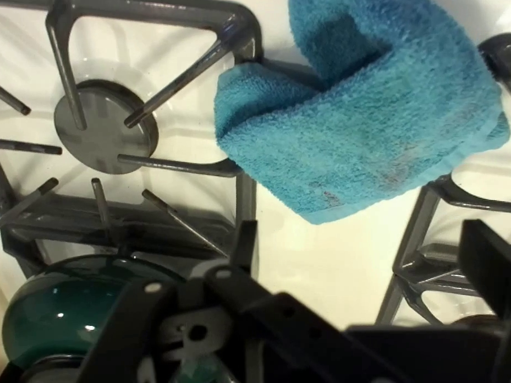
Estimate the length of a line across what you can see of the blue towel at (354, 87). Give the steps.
Actual size ≈ 14.6 cm
Edge pixels: (227, 154), (464, 30)
Size in the image = √((464 - 227)² + (154 - 30)²) = 267 px
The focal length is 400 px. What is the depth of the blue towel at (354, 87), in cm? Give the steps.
Distance from the camera = focal length × actual size / size in the image = 400 × 14.6 / 267 = 21.9 cm
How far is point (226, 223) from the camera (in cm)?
39.5
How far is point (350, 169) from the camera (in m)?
0.238
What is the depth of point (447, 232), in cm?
37.6
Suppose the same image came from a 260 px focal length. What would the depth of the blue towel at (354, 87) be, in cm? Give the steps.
Distance from the camera = focal length × actual size / size in the image = 260 × 14.6 / 267 = 14.2 cm
